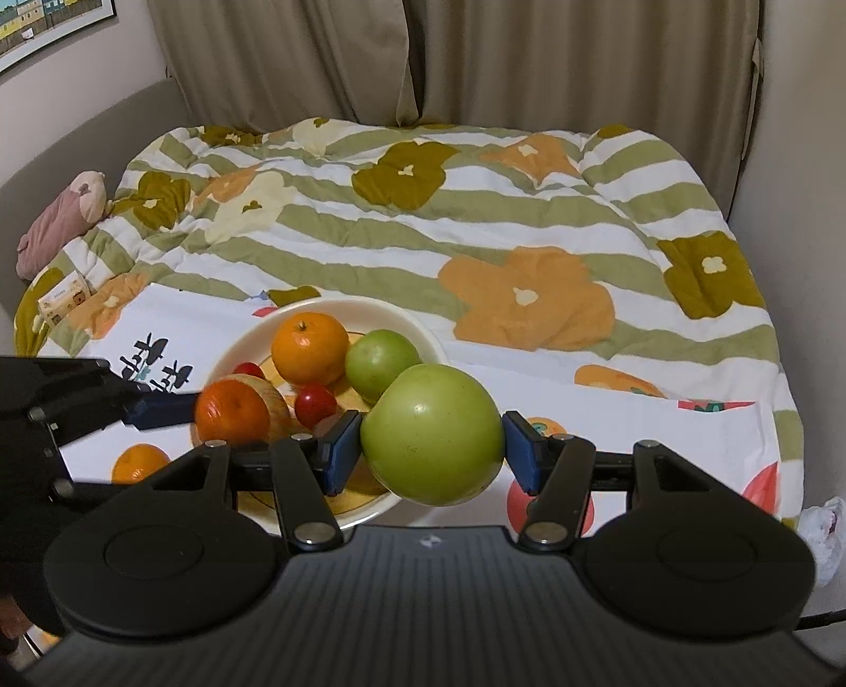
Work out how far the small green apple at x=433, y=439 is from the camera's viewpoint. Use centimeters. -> It's 11.5 centimeters away.
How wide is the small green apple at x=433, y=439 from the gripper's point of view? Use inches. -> About 1.8 inches.
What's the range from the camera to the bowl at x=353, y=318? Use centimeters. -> Estimated at 32.9 centimeters.
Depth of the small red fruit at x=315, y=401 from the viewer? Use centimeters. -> Around 25.8 centimeters.
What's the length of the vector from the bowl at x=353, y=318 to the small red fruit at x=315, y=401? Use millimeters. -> Around 93 millimeters, point to point.
